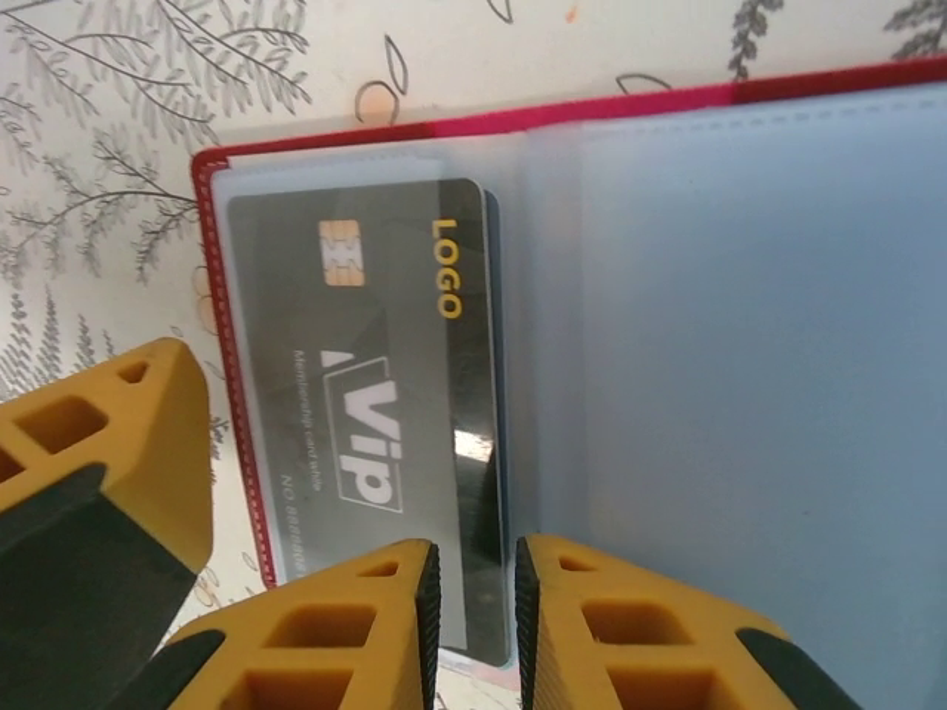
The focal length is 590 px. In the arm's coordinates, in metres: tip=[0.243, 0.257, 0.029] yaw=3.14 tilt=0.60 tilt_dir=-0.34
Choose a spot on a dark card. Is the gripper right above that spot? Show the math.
Dark card: at (370, 385)
Where the gripper would land: (498, 547)
Offset right in the image ~ -0.024 m
Offset up in the image ~ 0.026 m
Image right, in the arm's axes = (cos(yaw), sin(yaw)) = (cos(3.14), sin(3.14)) = (-1.000, 0.002)
Image up, in the arm's axes = (-sin(yaw), cos(yaw)) = (-0.002, -1.000)
Move = offset right * image right + offset up * image up = -0.024 * (-1.000, 0.002) + 0.026 * (-0.002, -1.000) = (0.024, -0.026) m
New position = tip + move = (0.243, 0.257) + (0.024, -0.026) = (0.267, 0.231) m
Length of the move = sqrt(0.024**2 + (-0.026)**2) = 0.035 m
Lined up (within 0.02 m)? 0.035 >= 0.02, so no
